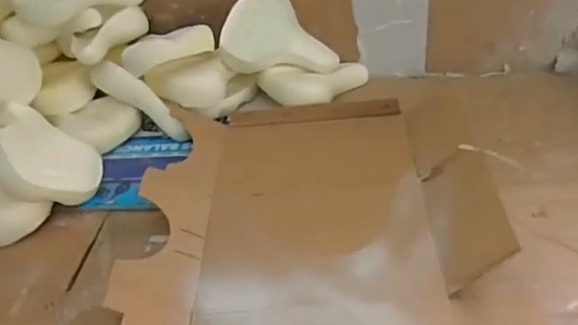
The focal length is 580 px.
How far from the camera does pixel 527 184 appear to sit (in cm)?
95.2

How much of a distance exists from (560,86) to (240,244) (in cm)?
77.3

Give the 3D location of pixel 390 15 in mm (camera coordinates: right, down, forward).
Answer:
(223, -323, 1273)

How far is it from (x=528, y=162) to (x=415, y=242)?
30.3 cm

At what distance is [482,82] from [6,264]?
0.981m

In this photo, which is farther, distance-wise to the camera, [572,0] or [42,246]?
[572,0]

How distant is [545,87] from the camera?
47.64 inches

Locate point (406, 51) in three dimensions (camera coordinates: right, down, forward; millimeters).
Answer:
(263, -247, 1295)

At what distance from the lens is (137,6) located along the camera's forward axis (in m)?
1.235

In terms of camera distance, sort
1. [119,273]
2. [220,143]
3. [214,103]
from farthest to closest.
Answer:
[214,103] → [220,143] → [119,273]

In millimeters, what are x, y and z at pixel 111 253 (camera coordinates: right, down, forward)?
(-287, 148, 937)

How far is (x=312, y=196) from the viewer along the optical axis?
0.965m

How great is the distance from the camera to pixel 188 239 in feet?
2.962

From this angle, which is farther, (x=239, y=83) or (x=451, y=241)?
(x=239, y=83)

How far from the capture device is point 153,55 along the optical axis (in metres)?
1.185

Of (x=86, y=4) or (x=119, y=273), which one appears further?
(x=86, y=4)

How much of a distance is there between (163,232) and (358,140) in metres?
0.391

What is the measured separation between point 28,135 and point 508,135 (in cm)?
85.0

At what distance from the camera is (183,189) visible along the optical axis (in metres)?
0.971

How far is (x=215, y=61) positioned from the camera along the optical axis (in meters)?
1.229

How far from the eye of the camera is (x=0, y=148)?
36.73 inches

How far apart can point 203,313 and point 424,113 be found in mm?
594

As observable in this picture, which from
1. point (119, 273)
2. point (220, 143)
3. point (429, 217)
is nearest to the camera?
point (119, 273)
